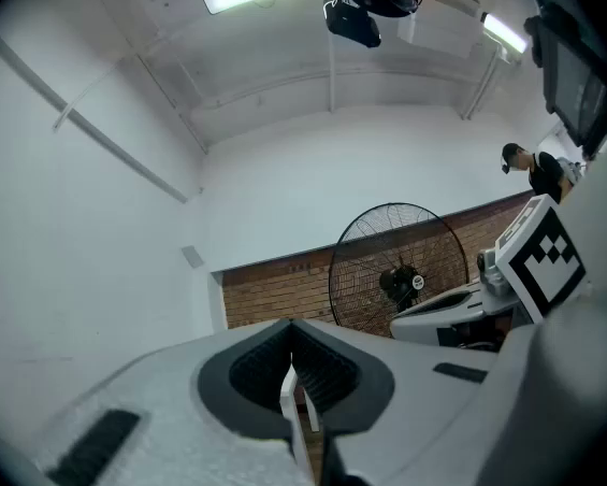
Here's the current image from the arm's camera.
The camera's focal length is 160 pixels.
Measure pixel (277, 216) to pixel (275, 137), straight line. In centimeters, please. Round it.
Best guess: 105 centimeters.

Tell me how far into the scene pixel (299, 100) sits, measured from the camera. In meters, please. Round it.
Approximately 1.54 meters.

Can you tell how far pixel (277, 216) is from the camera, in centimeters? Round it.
I'd estimate 140 centimeters.

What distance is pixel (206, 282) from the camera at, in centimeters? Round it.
126 centimeters from the camera.

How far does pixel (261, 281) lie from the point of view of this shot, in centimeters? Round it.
I'd say 142 centimeters.

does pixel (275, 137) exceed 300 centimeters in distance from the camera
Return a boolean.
False

